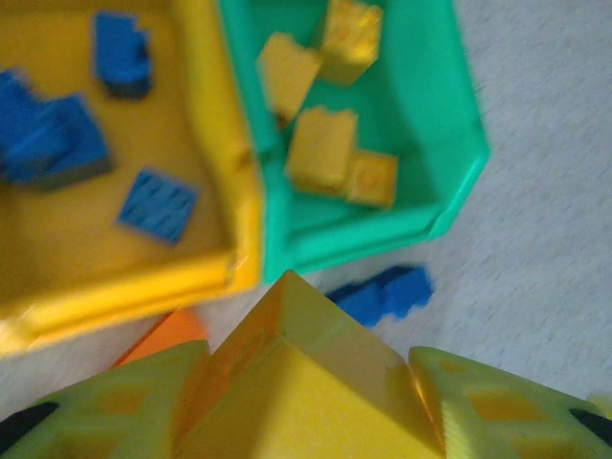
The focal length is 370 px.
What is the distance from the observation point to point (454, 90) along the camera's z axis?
190mm

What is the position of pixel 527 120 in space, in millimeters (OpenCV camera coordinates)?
(182, -89, 303)

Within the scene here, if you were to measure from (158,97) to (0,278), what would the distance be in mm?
121

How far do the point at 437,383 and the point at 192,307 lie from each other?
171 millimetres

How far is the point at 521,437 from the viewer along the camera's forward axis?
5.6 cm

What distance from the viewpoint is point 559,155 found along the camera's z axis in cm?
31.2

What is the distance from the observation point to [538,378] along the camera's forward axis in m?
0.289

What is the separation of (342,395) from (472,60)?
1.003 feet

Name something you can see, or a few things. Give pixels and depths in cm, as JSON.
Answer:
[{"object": "yellow bin", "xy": [215, 143], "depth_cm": 15.8}, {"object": "green bin", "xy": [449, 191], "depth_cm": 21.0}, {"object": "yellow brick", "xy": [287, 407], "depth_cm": 6.0}]

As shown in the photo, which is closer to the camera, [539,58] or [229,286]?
[229,286]

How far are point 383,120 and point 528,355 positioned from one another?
0.214 meters

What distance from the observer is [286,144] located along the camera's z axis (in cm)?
21.6

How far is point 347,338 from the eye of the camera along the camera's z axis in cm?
8.1

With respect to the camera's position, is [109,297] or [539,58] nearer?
[109,297]

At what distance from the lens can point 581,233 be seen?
0.314 meters

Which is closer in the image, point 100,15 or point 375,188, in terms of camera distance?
point 100,15

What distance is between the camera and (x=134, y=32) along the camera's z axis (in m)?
0.183

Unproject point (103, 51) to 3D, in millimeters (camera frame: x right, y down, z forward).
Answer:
(-97, -86, 178)
